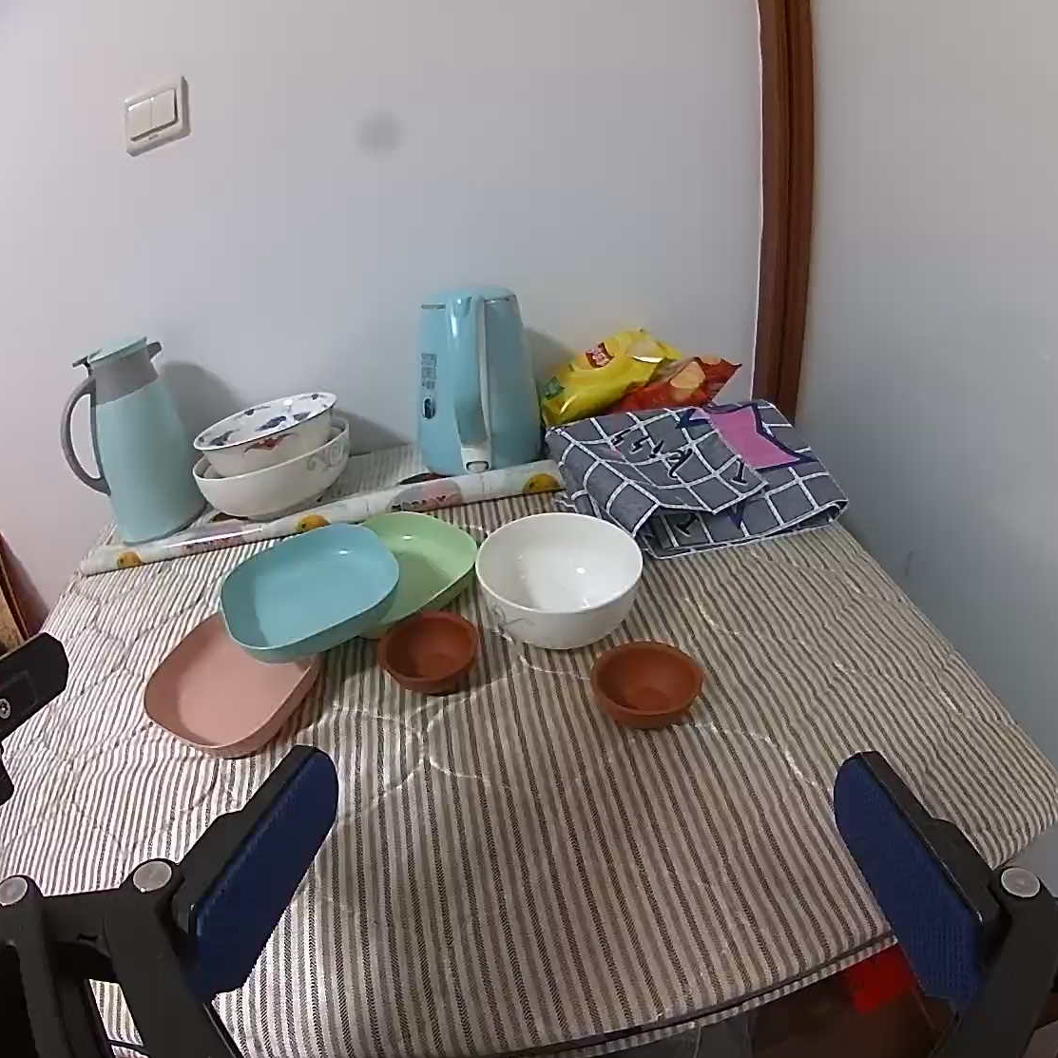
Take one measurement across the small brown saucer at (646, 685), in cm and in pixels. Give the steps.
Real size ~ 7.2 cm
Opposite edges: (591, 685), (702, 685)
Size in pixels = 702 - 591 = 111 px
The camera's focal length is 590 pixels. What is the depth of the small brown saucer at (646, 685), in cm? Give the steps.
Depth = focal length * real size / size in pixels = 590 * 7.2 / 111 = 38.3 cm
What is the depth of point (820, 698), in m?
0.393
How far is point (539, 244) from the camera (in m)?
0.646
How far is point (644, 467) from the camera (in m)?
0.568
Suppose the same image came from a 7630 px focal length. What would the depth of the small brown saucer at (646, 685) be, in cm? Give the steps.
Depth = focal length * real size / size in pixels = 7630 * 7.2 / 111 = 494.9 cm
